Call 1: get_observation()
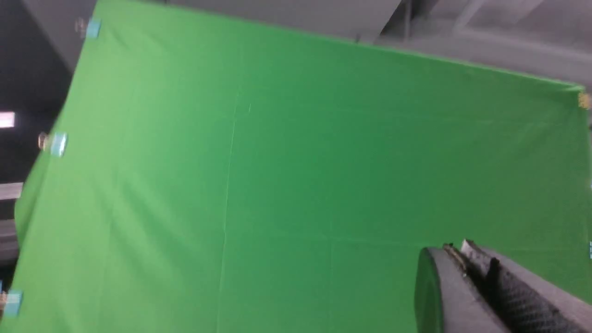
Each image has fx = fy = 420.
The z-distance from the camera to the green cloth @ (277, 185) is 77.8 cm.
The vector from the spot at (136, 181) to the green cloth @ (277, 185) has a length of 24.9 cm.
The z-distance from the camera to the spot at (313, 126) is 82.0 cm.
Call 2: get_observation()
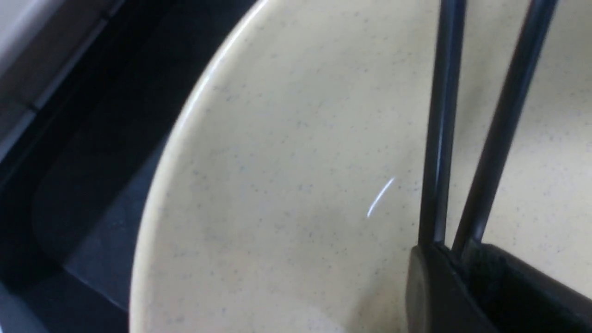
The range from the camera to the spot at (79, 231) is 17.0 cm.
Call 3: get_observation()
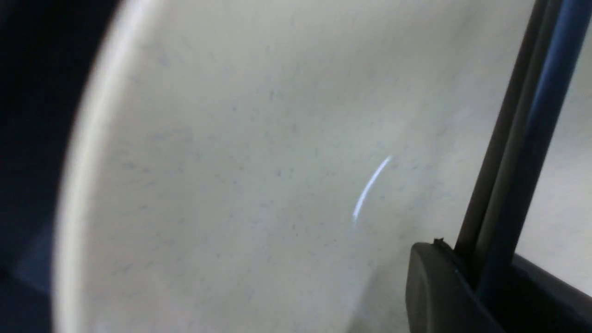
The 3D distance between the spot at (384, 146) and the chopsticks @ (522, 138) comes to 6.0 cm.
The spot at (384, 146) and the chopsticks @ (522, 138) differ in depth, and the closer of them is the chopsticks @ (522, 138).
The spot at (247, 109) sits 9.9 cm from the camera.
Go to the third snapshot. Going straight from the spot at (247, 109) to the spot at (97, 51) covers 7.6 cm.
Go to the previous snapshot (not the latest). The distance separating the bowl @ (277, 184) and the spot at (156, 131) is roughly 7.2 cm.
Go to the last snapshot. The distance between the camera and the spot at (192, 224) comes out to 9.7 cm.
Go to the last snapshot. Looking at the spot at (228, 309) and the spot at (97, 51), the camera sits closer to the spot at (228, 309).
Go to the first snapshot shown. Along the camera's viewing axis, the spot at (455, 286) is 9.5 cm out.
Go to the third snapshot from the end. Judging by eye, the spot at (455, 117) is 87.7 cm from the camera.
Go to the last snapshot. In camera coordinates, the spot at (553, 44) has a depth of 7.9 cm.
